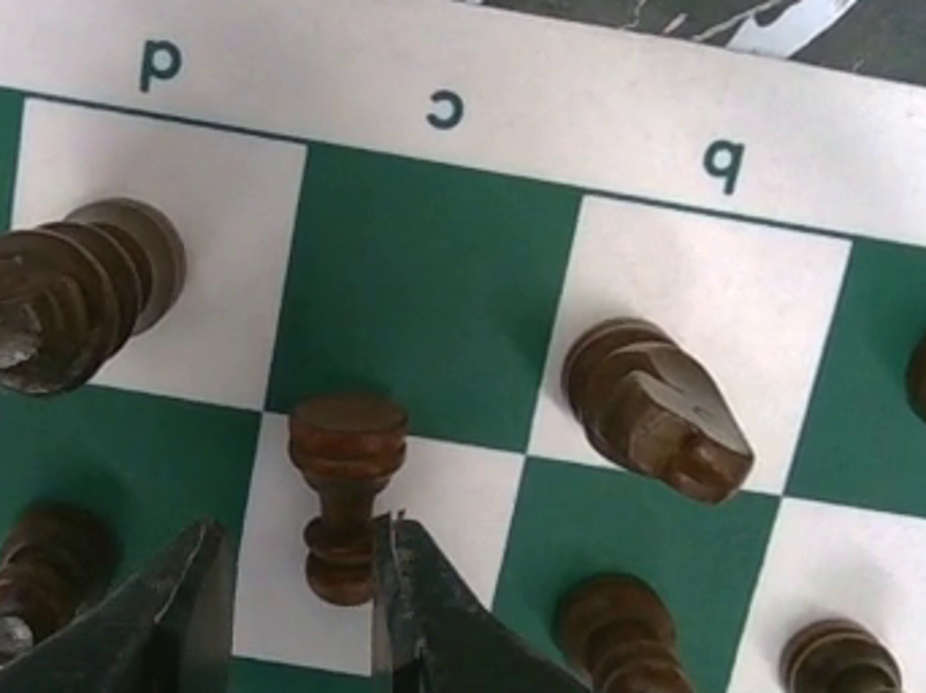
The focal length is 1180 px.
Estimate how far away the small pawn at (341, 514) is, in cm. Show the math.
Physical size: about 2.8 cm
Edge pixels: (334, 602), (351, 394)
Apparent size = sqrt((351 - 334)^2 + (602 - 394)^2) = 209 px
Distance = focal length * physical size / apparent size = 1180 * 2.8 / 209 = 15.8 cm
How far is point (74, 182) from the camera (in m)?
0.155
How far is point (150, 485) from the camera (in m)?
0.165
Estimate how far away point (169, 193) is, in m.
0.155
